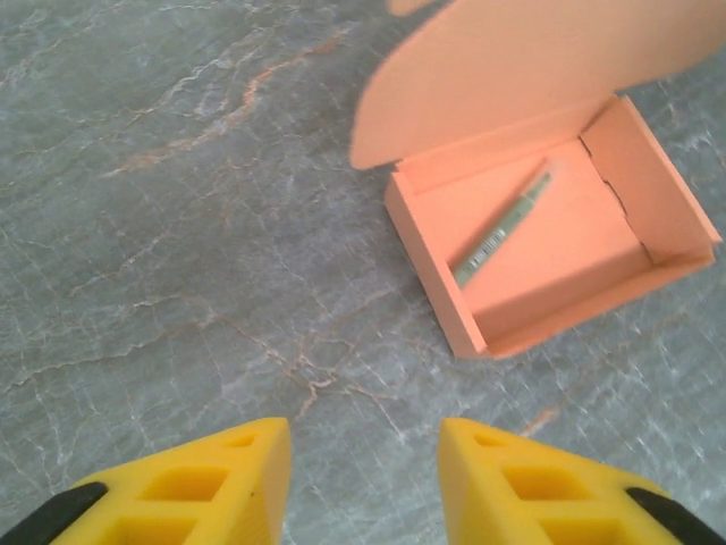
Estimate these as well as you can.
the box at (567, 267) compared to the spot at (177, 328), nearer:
The spot at (177, 328).
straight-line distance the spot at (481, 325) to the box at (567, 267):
6.9 centimeters.
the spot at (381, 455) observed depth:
23.2 centimeters.
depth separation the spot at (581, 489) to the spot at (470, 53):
10.4 centimeters.
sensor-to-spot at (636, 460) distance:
24.8 centimeters.
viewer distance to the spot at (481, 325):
25.6 centimeters.
